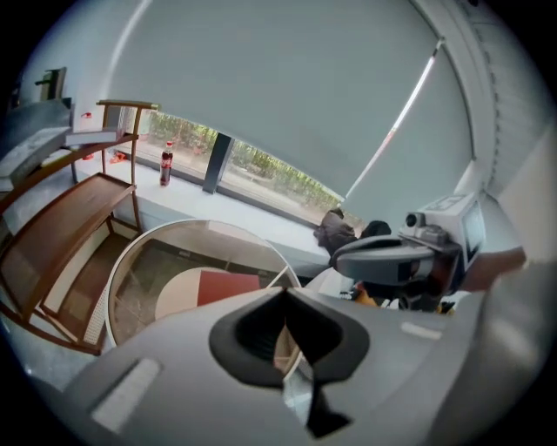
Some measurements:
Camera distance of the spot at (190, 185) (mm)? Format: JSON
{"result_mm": 692}
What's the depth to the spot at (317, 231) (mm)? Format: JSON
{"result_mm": 986}
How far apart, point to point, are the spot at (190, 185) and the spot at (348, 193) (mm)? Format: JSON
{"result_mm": 1036}
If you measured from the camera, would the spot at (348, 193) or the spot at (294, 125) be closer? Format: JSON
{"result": "spot at (294, 125)"}
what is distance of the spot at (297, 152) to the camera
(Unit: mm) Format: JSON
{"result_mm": 639}
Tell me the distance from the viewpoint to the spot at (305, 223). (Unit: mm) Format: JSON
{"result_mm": 1049}
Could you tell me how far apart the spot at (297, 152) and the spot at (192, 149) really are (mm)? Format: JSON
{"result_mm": 663}
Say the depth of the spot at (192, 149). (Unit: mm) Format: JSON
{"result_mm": 680}
